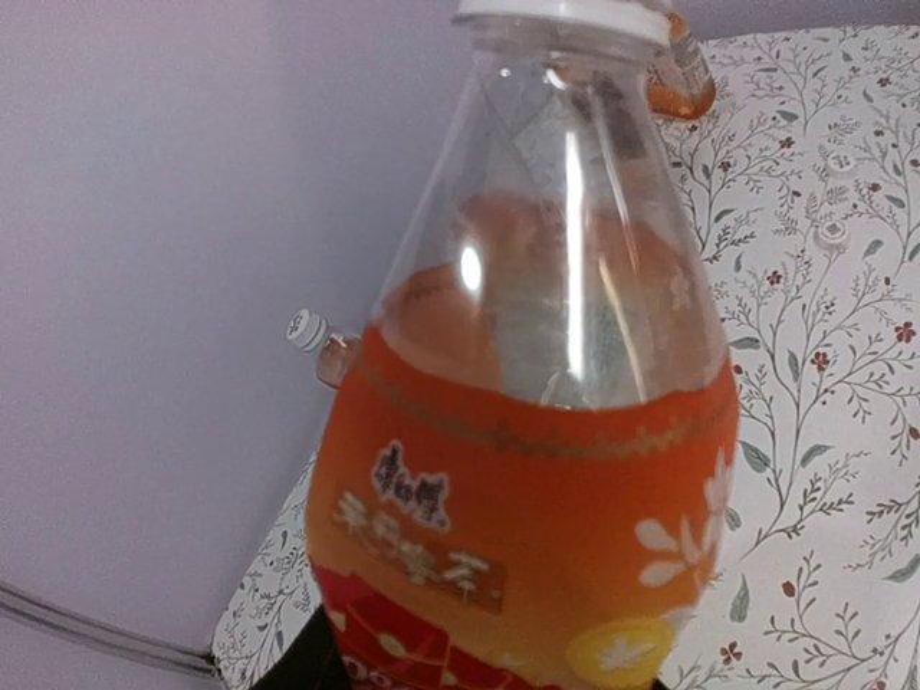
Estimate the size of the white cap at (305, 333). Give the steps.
Actual size: about 3.0 cm
Edge pixels: (297, 347), (317, 315)
Apparent size = sqrt((317 - 297)^2 + (347 - 315)^2) = 38 px
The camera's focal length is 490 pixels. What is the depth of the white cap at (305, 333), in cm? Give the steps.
Distance from the camera = focal length * actual size / apparent size = 490 * 3.0 / 38 = 38.7 cm
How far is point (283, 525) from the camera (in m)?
0.580
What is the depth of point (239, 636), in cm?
51.5
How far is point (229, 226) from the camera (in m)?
0.537
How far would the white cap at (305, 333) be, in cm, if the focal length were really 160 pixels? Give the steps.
Distance from the camera = focal length * actual size / apparent size = 160 * 3.0 / 38 = 12.6 cm
